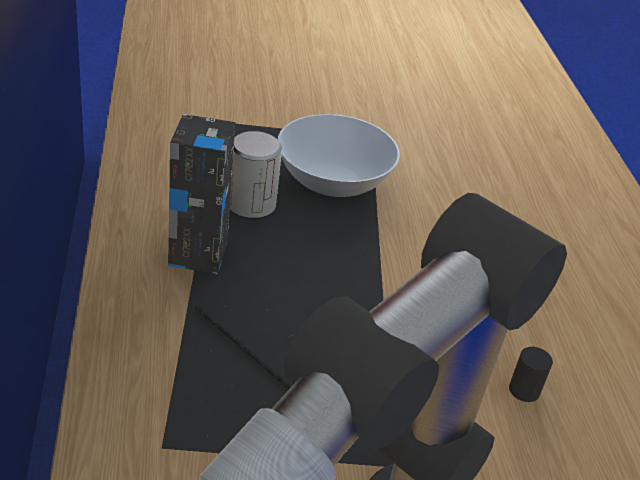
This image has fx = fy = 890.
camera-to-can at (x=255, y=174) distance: 126.7 centimetres
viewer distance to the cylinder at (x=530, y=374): 107.0 centimetres
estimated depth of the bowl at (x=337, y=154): 146.3 centimetres
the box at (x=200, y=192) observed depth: 113.4 centimetres
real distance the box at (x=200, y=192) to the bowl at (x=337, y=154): 38.3 centimetres
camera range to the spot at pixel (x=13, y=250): 148.9 centimetres
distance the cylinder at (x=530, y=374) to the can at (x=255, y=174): 47.0 centimetres
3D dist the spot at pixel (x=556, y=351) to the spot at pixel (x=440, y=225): 53.2 centimetres
